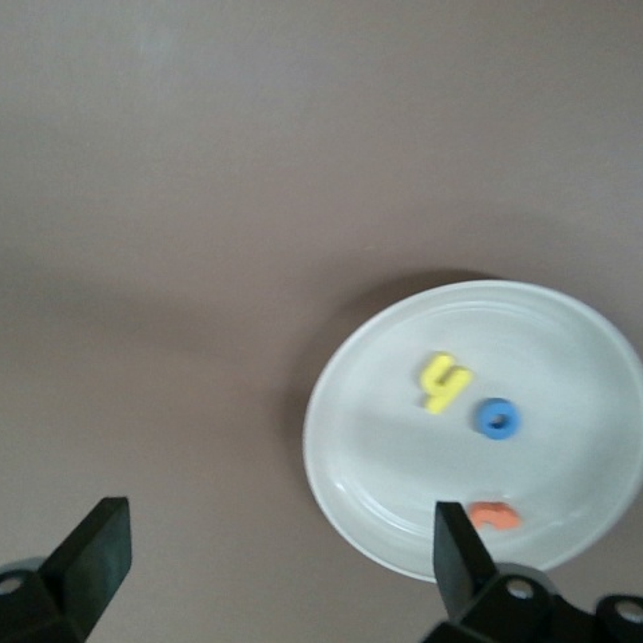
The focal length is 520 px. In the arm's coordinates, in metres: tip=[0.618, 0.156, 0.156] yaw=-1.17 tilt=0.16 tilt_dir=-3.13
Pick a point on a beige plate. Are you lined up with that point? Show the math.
Beige plate: at (586, 348)
Going straight down, the gripper lands at: (316, 353)
Error right in the image ≈ 0.154 m
Error up in the image ≈ 0.007 m
Image right, in the arm's axes = (cos(yaw), sin(yaw)) = (cos(-1.17), sin(-1.17)) = (0.390, -0.921)
Image up, in the arm's axes = (-sin(yaw), cos(yaw)) = (0.921, 0.390)
Move = error right × image right + error up × image up = 0.154 × (0.390, -0.921) + 0.007 × (0.921, 0.390) = (0.067, -0.139) m
Goal = tip + move = (0.618, 0.156) + (0.067, -0.139) = (0.685, 0.017) m
Length of the move = √(0.067² + (-0.139)²) = 0.154 m
Lined up (within 0.02 m)? 0.154 ≥ 0.02, so no
